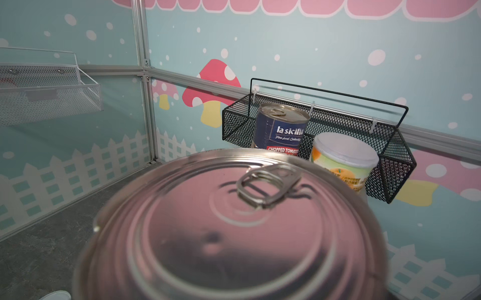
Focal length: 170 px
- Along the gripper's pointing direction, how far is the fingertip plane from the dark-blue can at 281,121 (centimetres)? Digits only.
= 14
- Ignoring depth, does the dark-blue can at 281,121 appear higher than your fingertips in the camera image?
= yes
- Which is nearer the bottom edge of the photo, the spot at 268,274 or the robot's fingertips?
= the spot at 268,274
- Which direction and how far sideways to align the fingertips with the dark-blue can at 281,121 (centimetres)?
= right: 6
